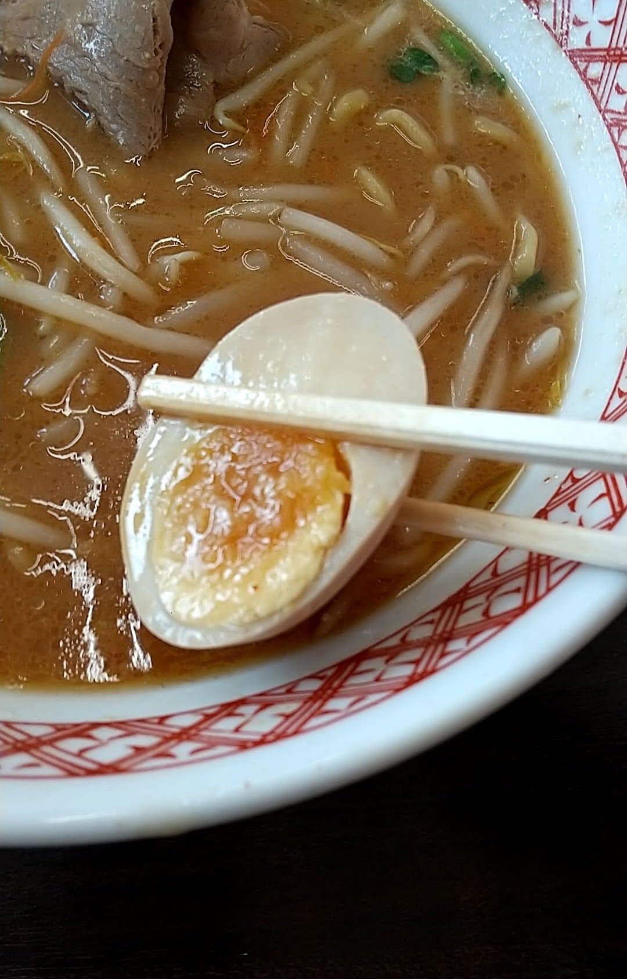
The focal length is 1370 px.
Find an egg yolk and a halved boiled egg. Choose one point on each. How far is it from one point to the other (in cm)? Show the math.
Egg yolk: pixel (246, 525), depth: about 18.6 cm
Halved boiled egg: pixel (267, 485), depth: about 18.8 cm
Difference in the image plane: about 0.6 cm
Depth difference = 18.8 - 18.6 = 0.2 cm
Total distance = sqrt(difference in the image plane^2 + depth difference^2) = sqrt(0.6^2 + 0.2^2) = 0.6 cm
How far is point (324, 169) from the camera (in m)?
0.261
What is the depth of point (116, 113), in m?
0.259
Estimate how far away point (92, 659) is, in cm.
20.7
